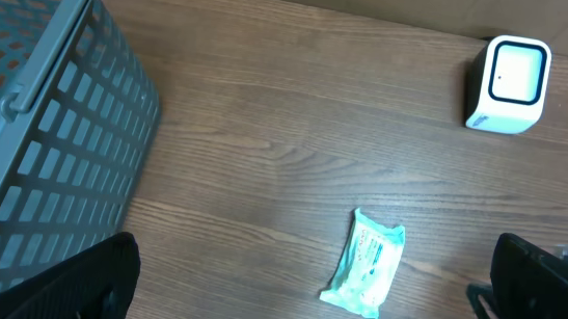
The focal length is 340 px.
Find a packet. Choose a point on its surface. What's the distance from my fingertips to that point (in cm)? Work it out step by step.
Where the fingertips would meet: pixel (307, 253), depth ~ 9.5 cm
Packet: pixel (357, 289), depth ~ 43.0 cm
Forward = object depth - fingertip depth = 43.0 - 9.5 = 33.5 cm
Right of the fingertips ~ 6.1 cm
Down from the fingertips ~ 16.5 cm
Distance = sqrt(forward**2 + right**2 + down**2) = sqrt(33.5**2 + 6.1**2 + 16.5**2) = 37.8 cm
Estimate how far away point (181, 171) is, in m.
0.501
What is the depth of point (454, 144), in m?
0.516
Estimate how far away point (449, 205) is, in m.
0.489
